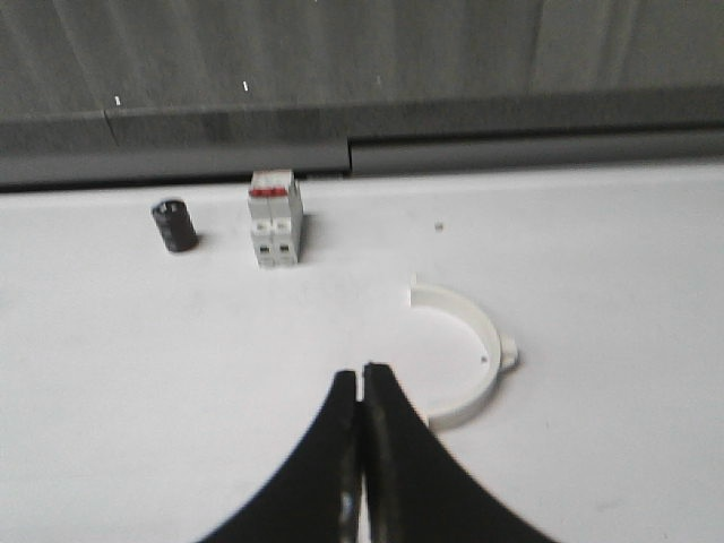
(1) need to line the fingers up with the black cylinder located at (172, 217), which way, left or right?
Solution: left
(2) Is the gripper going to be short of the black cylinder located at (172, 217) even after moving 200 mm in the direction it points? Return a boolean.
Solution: true
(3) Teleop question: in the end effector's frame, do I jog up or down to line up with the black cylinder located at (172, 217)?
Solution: down
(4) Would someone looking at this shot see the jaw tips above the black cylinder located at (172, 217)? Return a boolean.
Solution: false
